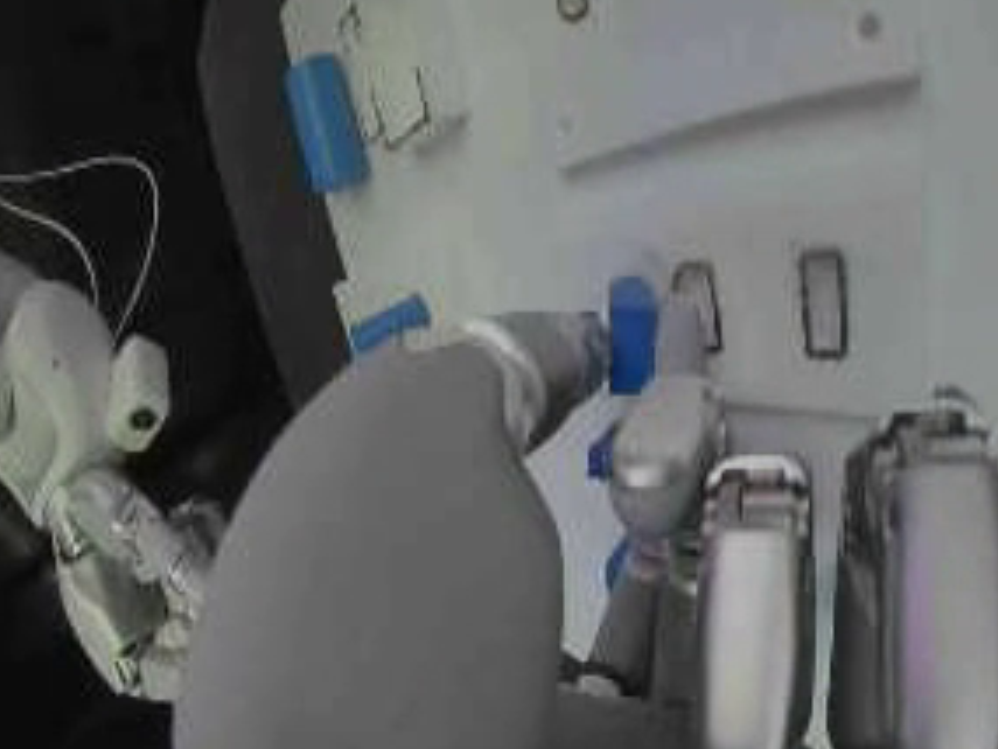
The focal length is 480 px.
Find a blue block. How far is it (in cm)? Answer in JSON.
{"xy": [320, 99], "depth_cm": 21.0}
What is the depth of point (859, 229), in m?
0.099
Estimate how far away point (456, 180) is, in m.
0.192
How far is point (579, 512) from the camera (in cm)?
22.5
